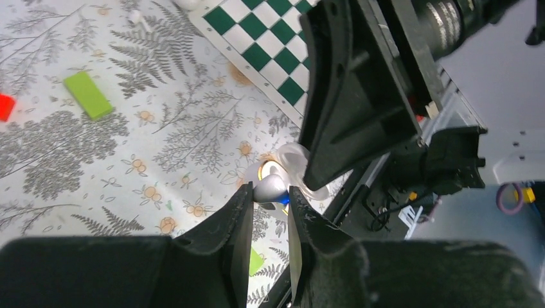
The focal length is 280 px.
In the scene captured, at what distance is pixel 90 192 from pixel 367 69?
301 mm

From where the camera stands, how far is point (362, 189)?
453 millimetres

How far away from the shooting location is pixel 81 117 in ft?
1.008

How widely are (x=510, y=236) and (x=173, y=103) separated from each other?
0.751 metres

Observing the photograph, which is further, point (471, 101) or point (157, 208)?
point (471, 101)

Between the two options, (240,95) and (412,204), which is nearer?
(240,95)

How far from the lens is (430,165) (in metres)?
0.391

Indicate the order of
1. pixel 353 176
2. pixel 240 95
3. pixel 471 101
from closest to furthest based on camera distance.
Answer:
pixel 240 95 < pixel 353 176 < pixel 471 101

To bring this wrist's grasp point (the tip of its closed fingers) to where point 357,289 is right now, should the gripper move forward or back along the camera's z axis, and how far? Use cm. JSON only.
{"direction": "back", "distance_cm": 10.7}

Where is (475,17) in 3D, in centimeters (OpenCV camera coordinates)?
(12.5, -8.7, 17.0)

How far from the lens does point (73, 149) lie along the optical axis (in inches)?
11.74

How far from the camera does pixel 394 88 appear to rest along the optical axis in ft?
0.532

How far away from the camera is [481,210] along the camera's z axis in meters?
0.587

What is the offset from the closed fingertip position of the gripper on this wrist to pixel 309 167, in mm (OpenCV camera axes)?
(26, -12, 34)

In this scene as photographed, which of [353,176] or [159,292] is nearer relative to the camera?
[159,292]

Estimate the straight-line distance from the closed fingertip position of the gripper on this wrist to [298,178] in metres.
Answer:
0.047

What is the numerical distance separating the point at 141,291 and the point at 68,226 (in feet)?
1.058

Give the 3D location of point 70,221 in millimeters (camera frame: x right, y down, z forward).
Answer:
(-211, 67, 284)

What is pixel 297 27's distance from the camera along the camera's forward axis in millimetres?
468

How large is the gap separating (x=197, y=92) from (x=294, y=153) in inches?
9.13

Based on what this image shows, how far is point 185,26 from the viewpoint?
15.06 inches

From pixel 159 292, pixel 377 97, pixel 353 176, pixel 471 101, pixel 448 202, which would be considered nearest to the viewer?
pixel 159 292

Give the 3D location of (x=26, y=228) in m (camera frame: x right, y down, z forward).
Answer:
(-0.243, 0.071, 0.268)

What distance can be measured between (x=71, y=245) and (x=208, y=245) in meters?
0.040

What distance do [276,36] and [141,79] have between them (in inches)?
8.72

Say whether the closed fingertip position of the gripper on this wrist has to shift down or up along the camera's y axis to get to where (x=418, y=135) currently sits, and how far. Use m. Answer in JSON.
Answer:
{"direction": "up", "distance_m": 0.032}

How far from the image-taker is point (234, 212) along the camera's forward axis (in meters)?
0.102
